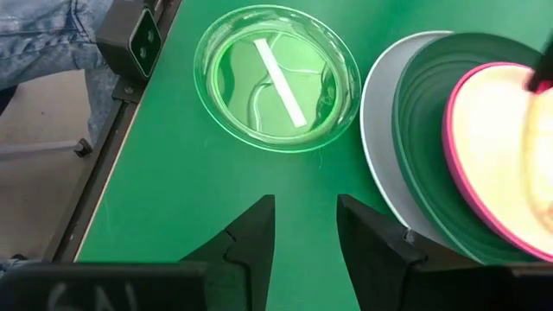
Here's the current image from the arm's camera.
Is the small translucent green plate near 277,79 less than 3 inches away from the gripper tips or not?
no
